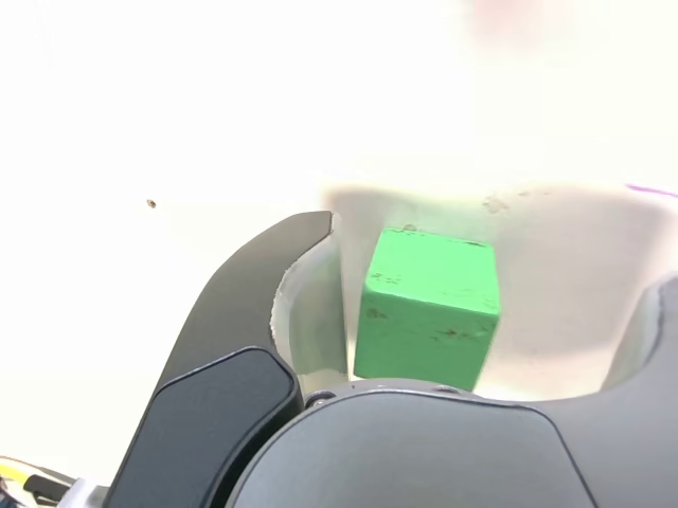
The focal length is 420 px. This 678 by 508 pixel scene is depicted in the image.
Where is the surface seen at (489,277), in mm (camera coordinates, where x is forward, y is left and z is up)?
(129, -48, -7)

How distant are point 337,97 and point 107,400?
0.883 feet

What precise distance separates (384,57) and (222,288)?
84 mm

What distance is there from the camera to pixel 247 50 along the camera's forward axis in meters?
0.13

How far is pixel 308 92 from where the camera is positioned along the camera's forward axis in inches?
5.32

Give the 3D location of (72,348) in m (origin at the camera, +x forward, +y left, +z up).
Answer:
(0.262, 0.168, -0.060)

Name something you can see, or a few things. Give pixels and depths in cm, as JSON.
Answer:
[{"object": "table", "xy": [85, 107], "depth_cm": 16.1}]

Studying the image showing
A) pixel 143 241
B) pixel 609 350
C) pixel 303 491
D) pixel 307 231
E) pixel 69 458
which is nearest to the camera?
pixel 303 491

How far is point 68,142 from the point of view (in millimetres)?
173

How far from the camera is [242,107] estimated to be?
144 millimetres

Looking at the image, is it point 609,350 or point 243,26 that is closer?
point 243,26

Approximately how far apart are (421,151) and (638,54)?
6.2 cm

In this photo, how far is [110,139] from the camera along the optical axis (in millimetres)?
166

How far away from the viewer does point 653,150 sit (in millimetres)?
118

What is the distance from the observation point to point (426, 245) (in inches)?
5.61

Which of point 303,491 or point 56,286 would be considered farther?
point 56,286

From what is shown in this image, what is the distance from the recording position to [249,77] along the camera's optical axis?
13.7 centimetres
